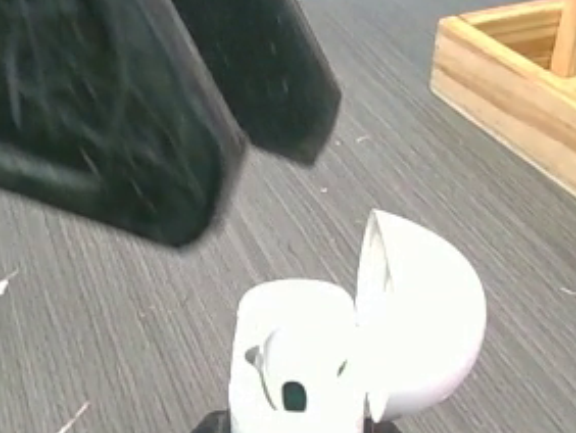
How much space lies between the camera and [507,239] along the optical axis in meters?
0.438

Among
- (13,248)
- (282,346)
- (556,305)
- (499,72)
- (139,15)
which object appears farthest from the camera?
(499,72)

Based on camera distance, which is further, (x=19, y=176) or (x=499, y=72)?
(x=499, y=72)

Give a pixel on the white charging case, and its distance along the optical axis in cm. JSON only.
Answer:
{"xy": [301, 417], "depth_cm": 11.1}

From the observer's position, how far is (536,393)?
0.343m

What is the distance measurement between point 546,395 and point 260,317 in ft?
0.825

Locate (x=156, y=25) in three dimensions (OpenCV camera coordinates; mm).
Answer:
(-12, -18, 79)

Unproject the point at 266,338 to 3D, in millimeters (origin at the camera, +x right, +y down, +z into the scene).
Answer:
(-3, 19, 123)

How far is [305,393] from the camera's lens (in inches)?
4.55

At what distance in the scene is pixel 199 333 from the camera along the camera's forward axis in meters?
0.373

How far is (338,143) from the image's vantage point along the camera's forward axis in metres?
0.522

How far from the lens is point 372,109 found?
1.839ft

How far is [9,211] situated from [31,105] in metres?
0.396

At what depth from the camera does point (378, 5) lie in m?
0.721

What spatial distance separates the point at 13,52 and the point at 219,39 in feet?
0.165

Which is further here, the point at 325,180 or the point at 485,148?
the point at 485,148

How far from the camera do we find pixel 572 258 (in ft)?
1.392

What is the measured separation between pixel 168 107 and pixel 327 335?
0.055 meters
